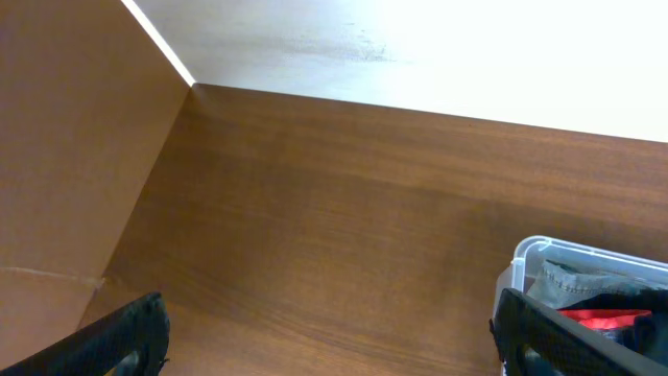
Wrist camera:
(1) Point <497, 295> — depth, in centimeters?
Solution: About 45.9 cm
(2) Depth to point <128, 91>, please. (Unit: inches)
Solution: About 22.7 in
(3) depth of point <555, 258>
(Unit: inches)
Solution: About 15.5 in
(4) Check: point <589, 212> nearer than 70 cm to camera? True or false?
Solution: True
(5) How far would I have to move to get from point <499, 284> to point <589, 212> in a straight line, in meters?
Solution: About 0.206 m
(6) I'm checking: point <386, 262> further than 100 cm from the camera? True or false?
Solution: False
